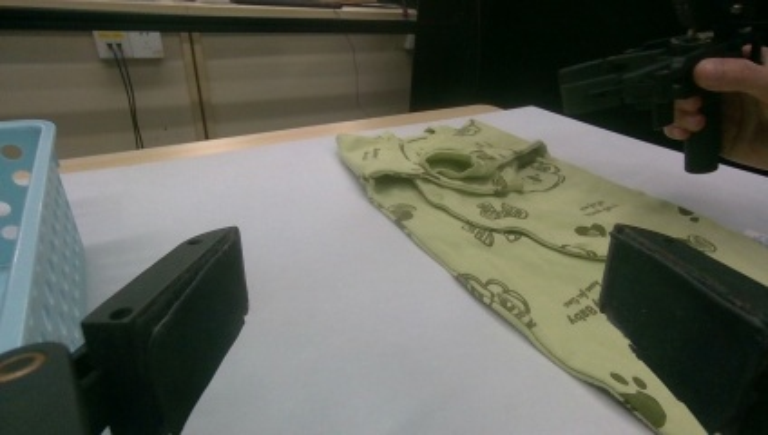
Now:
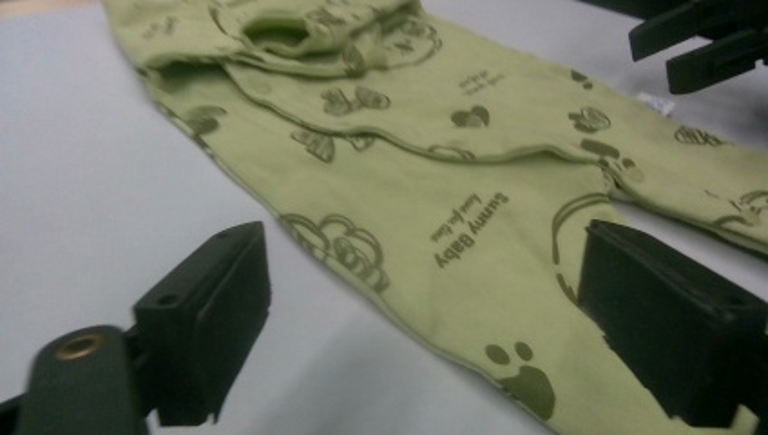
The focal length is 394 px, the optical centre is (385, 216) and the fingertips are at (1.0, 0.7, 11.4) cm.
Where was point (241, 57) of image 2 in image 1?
[426, 175]
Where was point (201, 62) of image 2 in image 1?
[401, 176]
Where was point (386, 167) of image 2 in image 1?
[530, 255]
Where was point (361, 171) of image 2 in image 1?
[512, 255]
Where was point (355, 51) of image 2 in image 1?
[501, 178]
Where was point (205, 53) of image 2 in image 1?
[405, 171]
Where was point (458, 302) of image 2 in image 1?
[587, 346]
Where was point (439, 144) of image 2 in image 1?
[569, 244]
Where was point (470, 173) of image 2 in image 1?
[592, 266]
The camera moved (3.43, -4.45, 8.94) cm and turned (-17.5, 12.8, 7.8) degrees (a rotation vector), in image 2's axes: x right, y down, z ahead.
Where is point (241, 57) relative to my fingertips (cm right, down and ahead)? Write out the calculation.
Match in image 1: (426, 175)
Lens distortion: small
Corrected for the turn = (426, 175) rotated by (17.5, -12.8, -7.8) degrees = (322, 45)
Disparity in x = 322 - 241 = 81 px
Pixels from centre = 322 - 385 = -63 px
Depth = (focal length * move right - pixels from centre * move ahead) / disparity = (394 * 3.43 - (-63) * 8.94) / 81 = (1351.42 - (-563.22)) / 81 = 1914.64 / 81 = 23.6 cm
Right of the camera = (x - centre x) * depth / focal length = (241 - 385) * 23.6 / 394 = -8.6 cm
Down from the camera = (y - centre y) * depth / focal length = (57 - 216) * 23.6 / 394 = -9.5 cm
Offset = (right, down, depth) - fingertips = (-8.6, -9.5, 23.6) - (1.0, 0.7, 11.4) = (-9.6, -10.2, 12.2) cm
Between the fingers? no
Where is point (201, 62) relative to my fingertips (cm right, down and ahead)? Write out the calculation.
Match in image 1: (401, 176)
Lens distortion: small
Corrected for the turn = (401, 176) rotated by (17.5, -12.8, -7.8) degrees = (294, 49)
Disparity in x = 294 - 201 = 93 px
Pixels from centre = 294 - 385 = -91 px
Depth = (focal length * move right - pixels from centre * move ahead) / disparity = (394 * 3.43 - (-91) * 8.94) / 93 = (1351.42 - (-813.54)) / 93 = 2164.96 / 93 = 23.3 cm
Right of the camera = (x - centre x) * depth / focal length = (201 - 385) * 23.3 / 394 = -10.9 cm
Down from the camera = (y - centre y) * depth / focal length = (62 - 216) * 23.3 / 394 = -9.1 cm
Offset = (right, down, depth) - fingertips = (-10.9, -9.1, 23.3) - (1.0, 0.7, 11.4) = (-11.9, -9.8, 11.9) cm
Between the fingers? no
